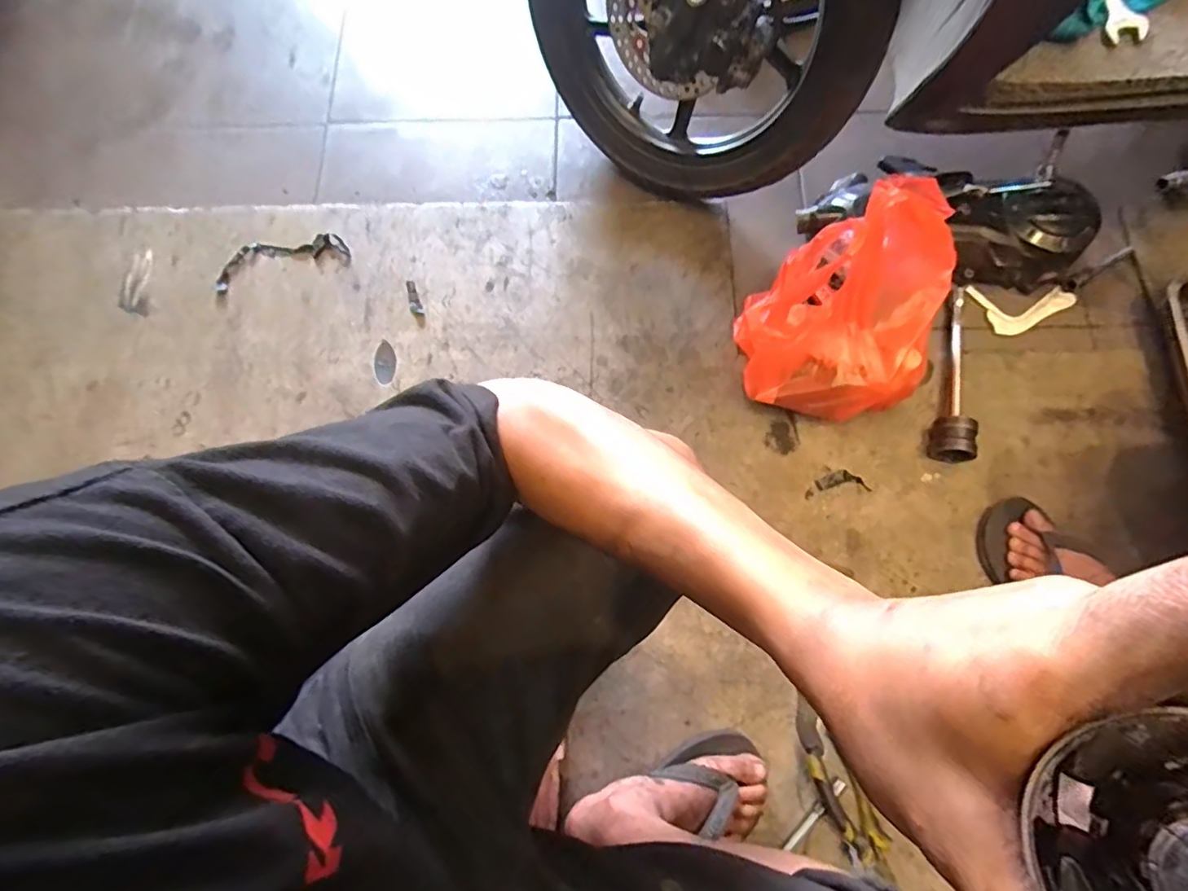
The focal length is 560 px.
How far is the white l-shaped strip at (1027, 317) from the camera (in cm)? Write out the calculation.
Opposite edges: (966, 294), (1076, 295)
Actual span ≈ 16.5 cm
Span in the image = √((1076 - 966)² + (295 - 294)²) = 110 px
Depth = focal length · actual span / span in the image = 560 · 16.5 / 110 = 84.0 cm
